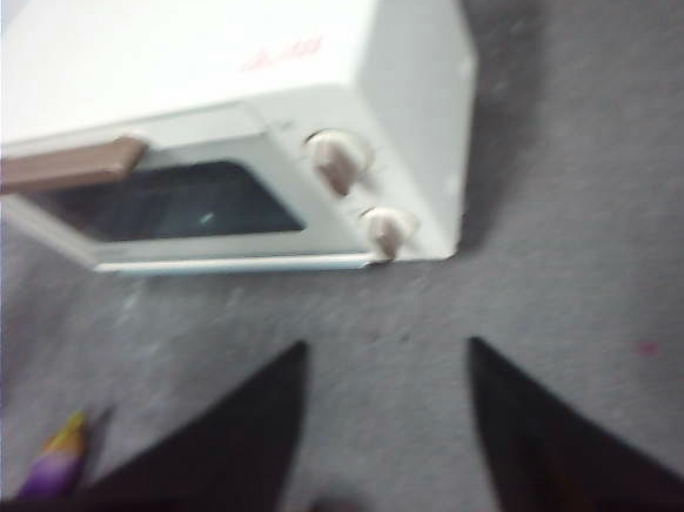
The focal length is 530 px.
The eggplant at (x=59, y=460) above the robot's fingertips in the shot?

no

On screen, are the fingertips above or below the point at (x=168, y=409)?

above

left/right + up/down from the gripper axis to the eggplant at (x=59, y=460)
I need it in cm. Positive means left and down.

[25.6, 24.8]

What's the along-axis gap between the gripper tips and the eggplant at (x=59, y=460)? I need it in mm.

218

